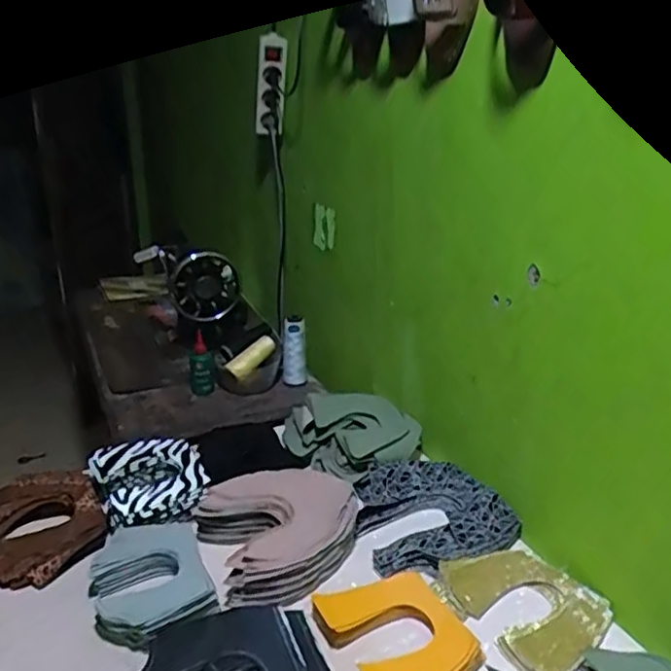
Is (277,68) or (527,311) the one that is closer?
(527,311)

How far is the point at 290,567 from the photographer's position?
706 millimetres

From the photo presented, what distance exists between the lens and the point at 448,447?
97.5 centimetres

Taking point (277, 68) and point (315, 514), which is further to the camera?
point (277, 68)

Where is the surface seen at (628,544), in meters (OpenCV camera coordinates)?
(0.307, 0.218, 0.682)

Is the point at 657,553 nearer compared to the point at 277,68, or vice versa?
the point at 657,553

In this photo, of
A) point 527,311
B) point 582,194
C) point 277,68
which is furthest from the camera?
point 277,68

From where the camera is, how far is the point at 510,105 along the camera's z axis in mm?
713

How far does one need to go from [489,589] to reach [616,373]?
0.896ft

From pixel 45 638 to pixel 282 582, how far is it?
0.250 m

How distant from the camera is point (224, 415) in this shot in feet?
3.797

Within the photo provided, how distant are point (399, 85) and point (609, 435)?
20.85 inches

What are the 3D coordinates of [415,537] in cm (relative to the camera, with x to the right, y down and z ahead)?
(9.5, 24.0, 77.5)

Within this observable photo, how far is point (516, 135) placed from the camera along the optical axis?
71.3cm

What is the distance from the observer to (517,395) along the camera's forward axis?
79.3 cm

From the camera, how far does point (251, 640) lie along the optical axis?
0.643 meters

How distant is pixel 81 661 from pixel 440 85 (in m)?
0.758

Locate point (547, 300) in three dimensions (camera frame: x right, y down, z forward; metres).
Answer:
(0.231, -0.039, 0.711)

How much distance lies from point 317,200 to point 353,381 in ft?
1.121

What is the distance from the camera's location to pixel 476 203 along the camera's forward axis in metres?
0.797

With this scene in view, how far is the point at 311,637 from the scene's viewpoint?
24.85 inches

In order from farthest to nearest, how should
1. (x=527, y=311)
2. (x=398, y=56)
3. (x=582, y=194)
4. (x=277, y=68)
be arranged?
(x=277, y=68) → (x=398, y=56) → (x=527, y=311) → (x=582, y=194)

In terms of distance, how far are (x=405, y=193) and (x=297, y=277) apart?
42.2 cm
